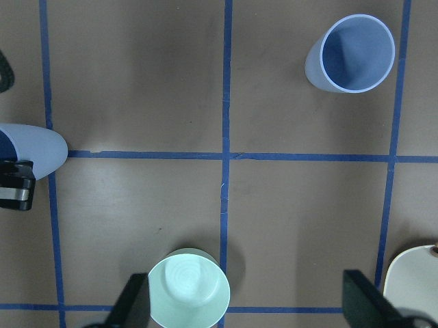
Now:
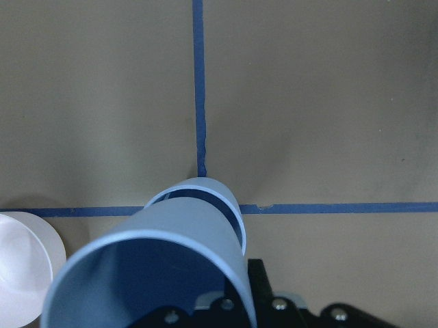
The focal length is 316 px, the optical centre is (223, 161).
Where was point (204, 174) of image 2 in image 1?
[51, 127]
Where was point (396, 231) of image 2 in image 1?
[187, 172]
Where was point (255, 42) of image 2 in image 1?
[85, 32]
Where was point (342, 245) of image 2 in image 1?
[150, 181]
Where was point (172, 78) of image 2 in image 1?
[25, 55]
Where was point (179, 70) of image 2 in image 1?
[30, 49]
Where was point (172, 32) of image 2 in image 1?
[24, 21]
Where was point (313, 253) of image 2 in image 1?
[130, 186]
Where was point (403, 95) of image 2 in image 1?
[188, 76]
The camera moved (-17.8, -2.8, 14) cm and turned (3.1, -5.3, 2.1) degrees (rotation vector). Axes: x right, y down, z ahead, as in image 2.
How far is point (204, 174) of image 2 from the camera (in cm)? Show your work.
In image 1: (51, 127)
Lens distortion: small
Without the rotation = (51, 127) rotated by (-3.1, 5.3, -2.1) degrees = (87, 151)
Disparity in x = 87 − 204 = -117 px
Pixels from centre = 87 − 223 = -136 px
Depth = (focal length × move right − pixels from centre × move ahead) / disparity = (316 × (-17.8) − (-136) × 14) / (-117) = (-5624.8 − (-1904)) / (-117) = -3720.8 / (-117) = 31.8 cm
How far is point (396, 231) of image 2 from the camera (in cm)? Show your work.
In image 1: (187, 172)
Lens distortion: small
Without the rotation = (187, 172) rotated by (-3.1, 5.3, -2.1) degrees = (217, 190)
Disparity in x = 217 − 396 = -179 px
Pixels from centre = 217 − 223 = -6 px
Depth = (focal length × move right − pixels from centre × move ahead) / disparity = (316 × (-17.8) − (-6) × 14) / (-179) = (-5624.8 − (-84)) / (-179) = -5540.8 / (-179) = 31.0 cm
